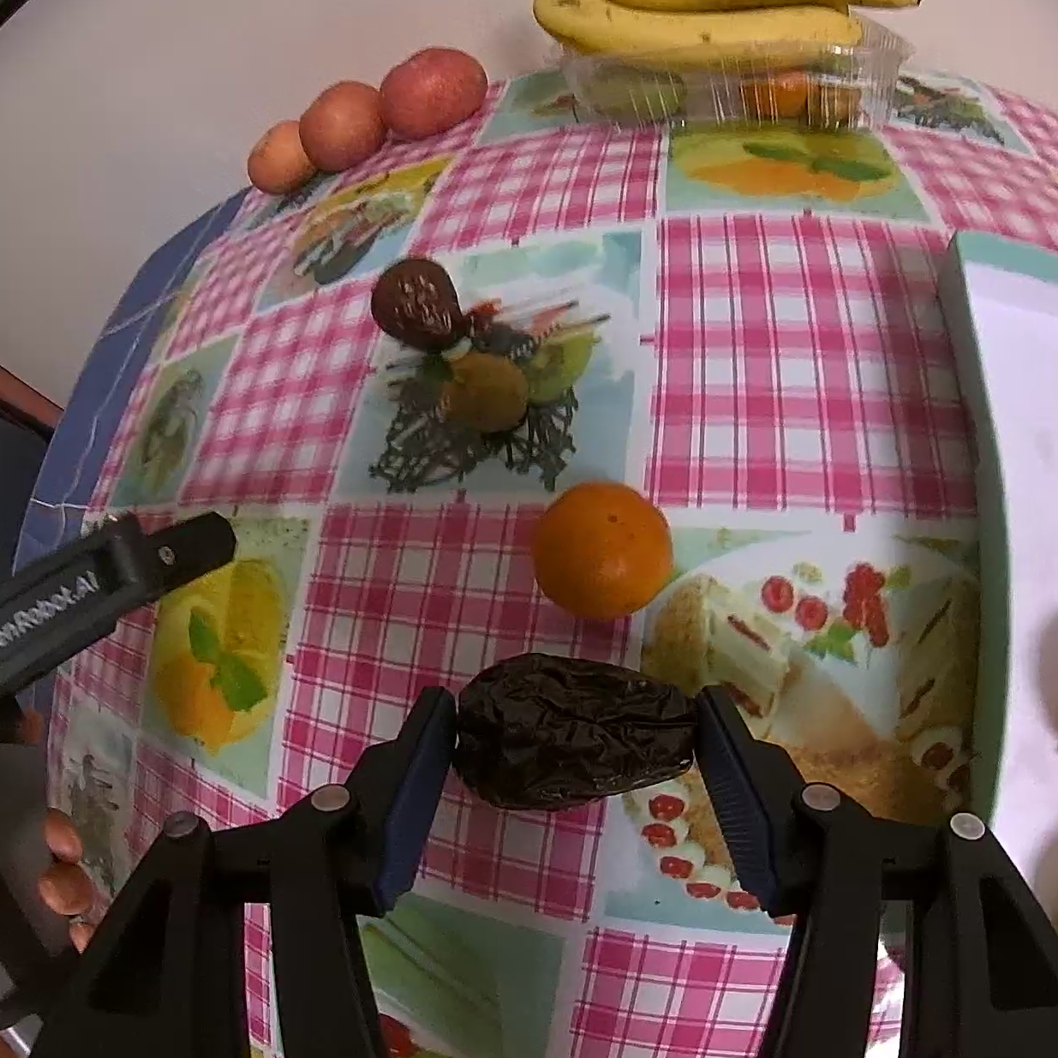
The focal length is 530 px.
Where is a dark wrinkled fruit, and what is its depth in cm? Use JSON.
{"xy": [550, 732], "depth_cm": 10.3}
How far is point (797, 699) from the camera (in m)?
0.126
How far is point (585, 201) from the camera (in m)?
0.192
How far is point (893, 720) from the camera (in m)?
0.116
